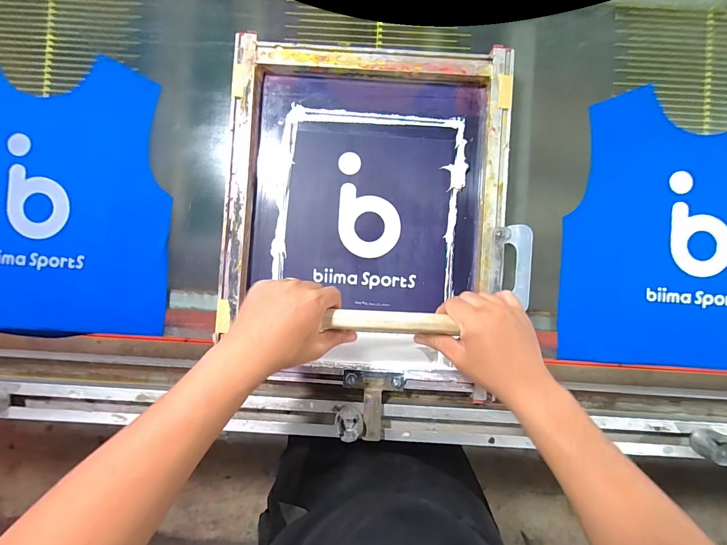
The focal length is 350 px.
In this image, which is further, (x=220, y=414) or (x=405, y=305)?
(x=405, y=305)

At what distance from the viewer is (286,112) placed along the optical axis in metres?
0.520

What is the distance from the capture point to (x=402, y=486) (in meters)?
0.458

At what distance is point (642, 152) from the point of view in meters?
0.509

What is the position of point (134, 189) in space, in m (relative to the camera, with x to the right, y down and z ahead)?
(-0.377, -0.137, 0.569)

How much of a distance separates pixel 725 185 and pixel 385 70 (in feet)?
1.706

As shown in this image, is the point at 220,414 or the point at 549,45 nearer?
the point at 220,414

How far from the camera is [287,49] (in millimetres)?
499

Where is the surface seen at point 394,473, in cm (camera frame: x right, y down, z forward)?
(4.4, 28.4, 48.8)

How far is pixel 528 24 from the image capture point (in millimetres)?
563

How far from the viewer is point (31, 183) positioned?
0.520 m

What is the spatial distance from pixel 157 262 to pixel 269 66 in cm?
38.8

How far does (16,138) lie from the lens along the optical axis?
0.522 meters

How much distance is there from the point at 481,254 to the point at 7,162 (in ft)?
2.333

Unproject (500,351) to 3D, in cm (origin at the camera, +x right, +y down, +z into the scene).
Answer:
(13.4, 7.7, 33.8)

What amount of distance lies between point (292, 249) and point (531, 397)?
35.8 centimetres

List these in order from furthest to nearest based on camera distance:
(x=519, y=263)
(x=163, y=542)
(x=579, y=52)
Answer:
(x=163, y=542) > (x=579, y=52) > (x=519, y=263)

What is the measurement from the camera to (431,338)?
1.319 feet

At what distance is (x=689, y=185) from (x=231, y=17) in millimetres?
729

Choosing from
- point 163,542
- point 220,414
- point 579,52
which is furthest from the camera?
point 163,542

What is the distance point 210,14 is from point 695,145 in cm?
74.7

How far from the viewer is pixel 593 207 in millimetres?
516

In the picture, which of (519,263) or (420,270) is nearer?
(519,263)
